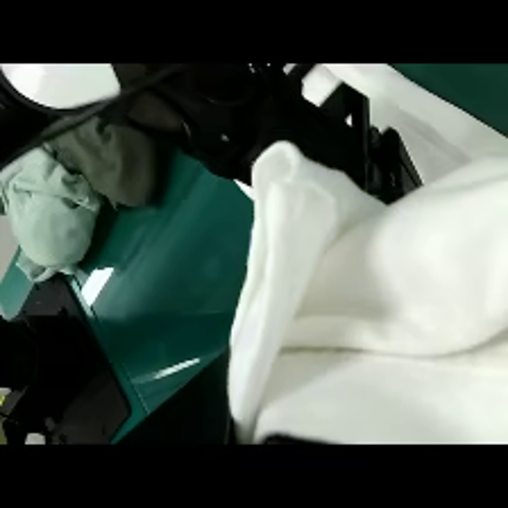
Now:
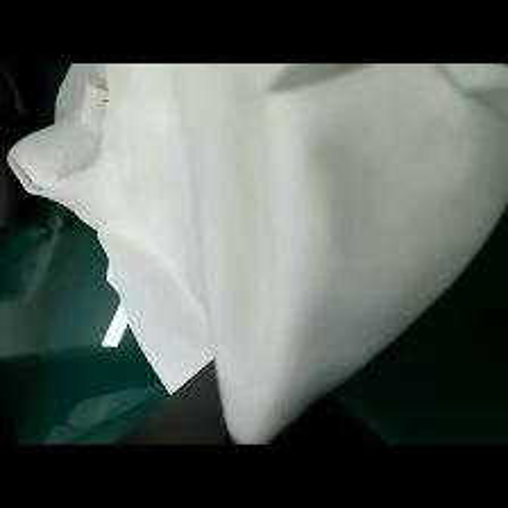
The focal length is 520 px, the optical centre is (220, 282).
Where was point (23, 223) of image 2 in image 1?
[153, 205]
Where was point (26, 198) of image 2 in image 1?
[160, 186]
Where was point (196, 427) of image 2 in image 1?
on the gripper
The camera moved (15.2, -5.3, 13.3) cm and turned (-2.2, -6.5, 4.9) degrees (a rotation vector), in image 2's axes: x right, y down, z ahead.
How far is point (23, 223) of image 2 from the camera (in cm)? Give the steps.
Same point in image 1: (153, 205)
Lens distortion: small
With the camera's turn undone = (153, 205) rotated by (2.2, 6.5, -4.9) degrees = (205, 189)
Shift in x = 205 - 23 = 182 px
Pixels from centre = 205 - 220 = -15 px
Depth = (focal length * move right - pixels from centre * move ahead) / shift = (520 * 15.2 - (-15) * 13.3) / 182 = (7904 - (-199.5)) / 182 = 8103.5 / 182 = 44.5 cm
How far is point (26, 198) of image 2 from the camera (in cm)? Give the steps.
Same point in image 1: (160, 186)
Lens distortion: small
With the camera's turn undone = (160, 186) rotated by (2.2, 6.5, -4.9) degrees = (210, 169)
Shift in x = 210 - 26 = 184 px
Pixels from centre = 210 - 220 = -10 px
Depth = (focal length * move right - pixels from centre * move ahead) / shift = (520 * 15.2 - (-10) * 13.3) / 184 = (7904 - (-133)) / 184 = 8037 / 184 = 43.7 cm
